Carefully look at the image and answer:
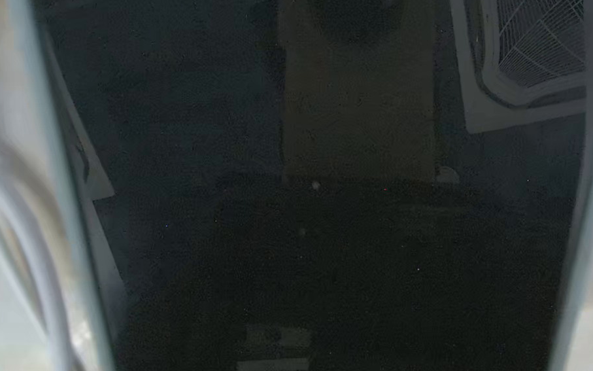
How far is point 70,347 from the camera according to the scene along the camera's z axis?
0.363ft

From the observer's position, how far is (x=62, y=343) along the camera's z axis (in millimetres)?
109

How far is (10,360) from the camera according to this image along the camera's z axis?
112mm

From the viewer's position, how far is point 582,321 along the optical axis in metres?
0.107
